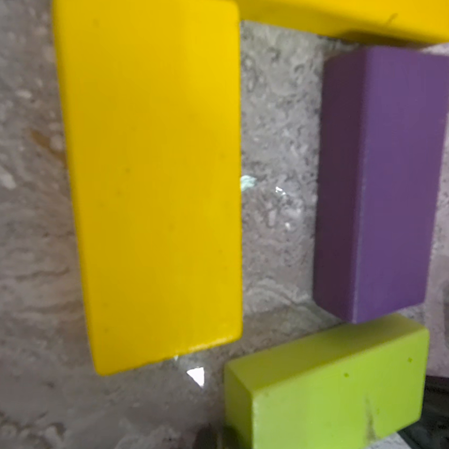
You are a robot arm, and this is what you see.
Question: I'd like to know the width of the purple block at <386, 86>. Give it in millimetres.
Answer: 31 mm.

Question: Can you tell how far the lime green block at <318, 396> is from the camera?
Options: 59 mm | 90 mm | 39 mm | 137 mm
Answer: 90 mm

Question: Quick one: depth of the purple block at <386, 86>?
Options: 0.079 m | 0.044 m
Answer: 0.079 m

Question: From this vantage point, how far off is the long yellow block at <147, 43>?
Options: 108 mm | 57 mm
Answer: 57 mm

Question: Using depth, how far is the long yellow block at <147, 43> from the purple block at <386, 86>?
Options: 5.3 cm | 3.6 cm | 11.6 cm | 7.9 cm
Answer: 5.3 cm

